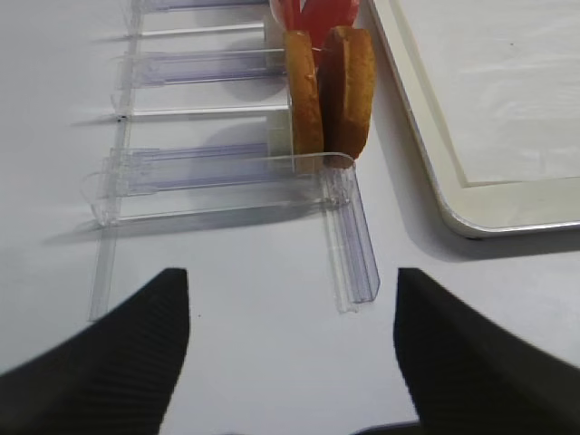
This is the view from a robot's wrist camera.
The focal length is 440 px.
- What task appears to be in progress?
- The task appears to involve placing rounded pieces into a rack or removing them from it.
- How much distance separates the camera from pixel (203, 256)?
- 12.0 inches
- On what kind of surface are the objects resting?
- A smooth white surface
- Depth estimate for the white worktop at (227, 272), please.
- 11.8 inches
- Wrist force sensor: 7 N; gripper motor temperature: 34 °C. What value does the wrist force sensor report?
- The wrist force sensor reports 7 N.
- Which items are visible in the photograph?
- The photograph shows a clear plastic rack, orange-brown rounded pieces, red pieces and a cream-white tray.
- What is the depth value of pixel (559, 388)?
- 2.5 inches
